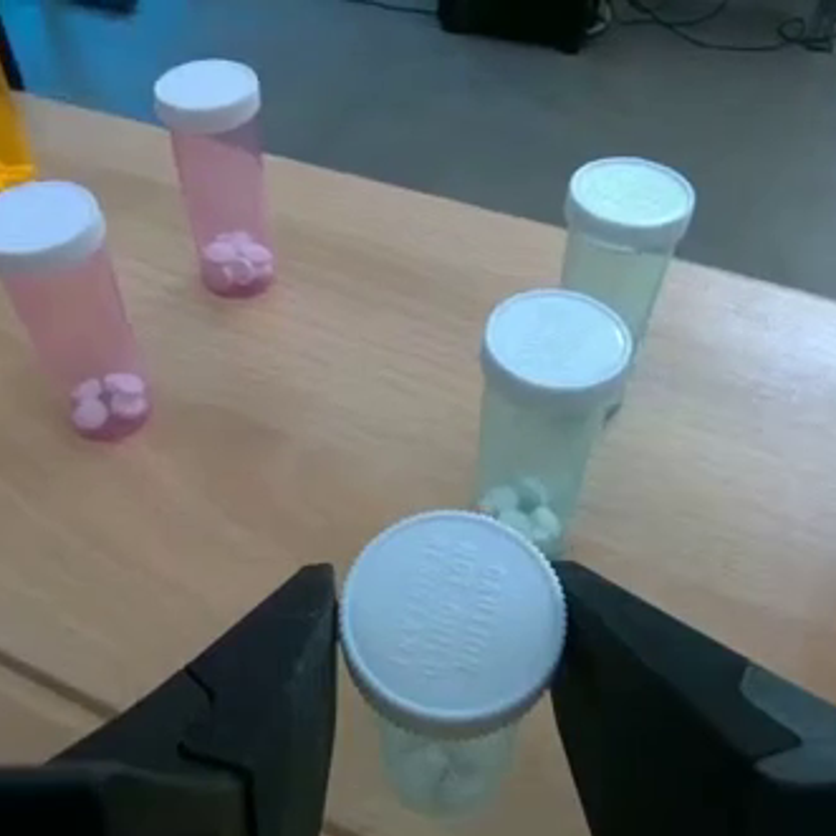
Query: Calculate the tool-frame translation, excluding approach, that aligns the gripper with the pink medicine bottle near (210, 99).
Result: Left 2.0 in, up 2.7 in.
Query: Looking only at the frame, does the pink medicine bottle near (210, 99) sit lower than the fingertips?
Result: No.
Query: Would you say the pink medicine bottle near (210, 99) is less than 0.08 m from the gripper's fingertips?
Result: No.
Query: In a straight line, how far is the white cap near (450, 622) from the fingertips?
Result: Roughly 0.7 in.
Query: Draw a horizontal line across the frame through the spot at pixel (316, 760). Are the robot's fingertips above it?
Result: Yes.
